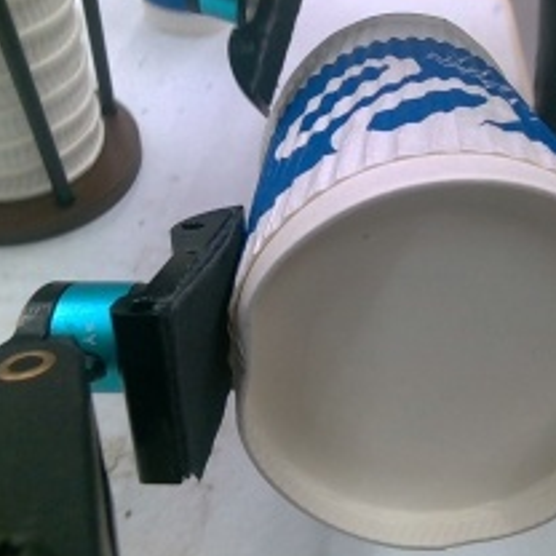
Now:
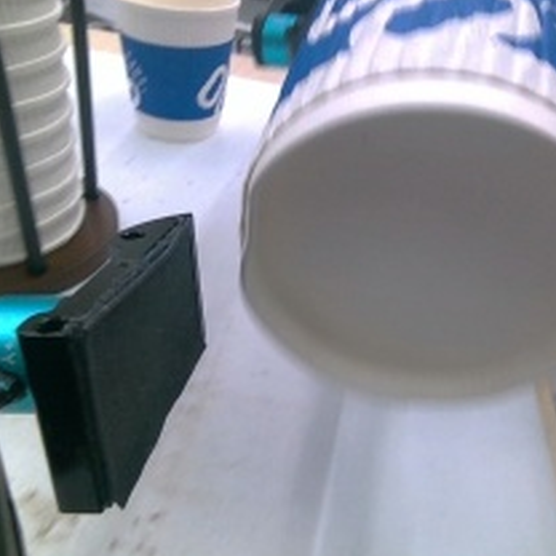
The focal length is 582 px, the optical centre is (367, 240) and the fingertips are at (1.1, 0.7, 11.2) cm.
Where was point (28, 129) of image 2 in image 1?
[37, 58]
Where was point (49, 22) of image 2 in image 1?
out of view
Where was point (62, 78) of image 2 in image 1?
out of view
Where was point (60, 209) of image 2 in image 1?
[80, 136]
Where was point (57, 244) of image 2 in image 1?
[81, 171]
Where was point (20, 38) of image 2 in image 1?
out of view
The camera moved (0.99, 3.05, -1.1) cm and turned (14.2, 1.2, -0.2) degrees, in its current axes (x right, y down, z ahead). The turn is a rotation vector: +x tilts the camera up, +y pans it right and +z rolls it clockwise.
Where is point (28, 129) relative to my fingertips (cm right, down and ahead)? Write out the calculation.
Match in image 1: (37, 58)
Lens distortion: small
With the camera's turn undone = (37, 58) rotated by (-14.2, -1.2, 0.2) degrees = (36, 205)
Shift in y = 205 - 129 = 76 px
Pixels from centre = 205 - 240 = -35 px
Depth = (focal length × move down - pixels from centre × move ahead) / shift = (582 × 3.05 - (-35) × (-1.1)) / 76 = (1775.1 - 38.5) / 76 = 1736.6 / 76 = 22.8 cm
Right of the camera ≈ -13.4 cm
Down from the camera ≈ -4.4 cm
From the fingertips = (right, down, depth) - fingertips = (-13.4, -4.4, 22.8) - (1.1, 0.7, 11.2) = (-14.5, -5.1, 11.6) cm
Between the fingers? no
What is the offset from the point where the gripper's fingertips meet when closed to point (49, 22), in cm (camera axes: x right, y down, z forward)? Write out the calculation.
Match in image 1: out of view, so can't triangulate
Estimated depth ≈ 22.6 cm
Right of the camera ≈ -12.5 cm
Down from the camera ≈ -8.6 cm
From the fingertips = (right, down, depth) - fingertips = (-12.5, -8.6, 22.6) - (1.1, 0.7, 11.2) = (-13.6, -9.3, 11.4) cm
Between the fingers? no
